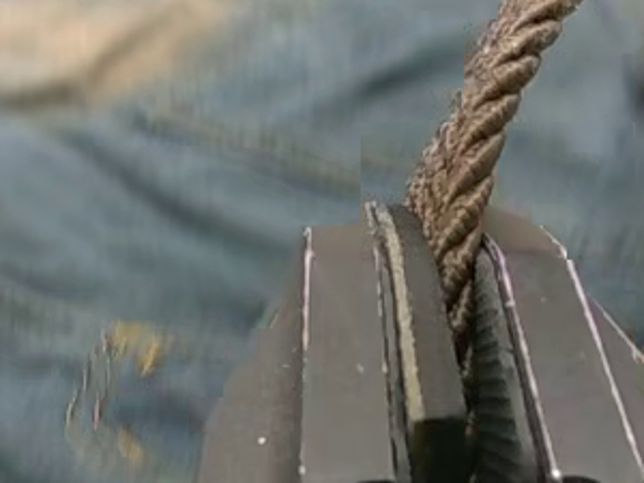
Question: Quick one: depth of the braided belt at (x=533, y=33)? (in millimetres)
Answer: around 81 mm

Question: Quick one: depth of the spot at (x=260, y=26)? (in millimetres)
Answer: around 349 mm

Question: Quick one: depth of the spot at (x=623, y=213)? (in millimetres)
Answer: around 228 mm

Question: Quick one: depth of the spot at (x=127, y=153)? (in millimetres)
Answer: around 289 mm

Question: Quick one: depth of the spot at (x=372, y=224)? (in millimetres)
Answer: around 81 mm

Question: Quick one: depth of the spot at (x=574, y=475)? (in millimetres)
Answer: around 58 mm

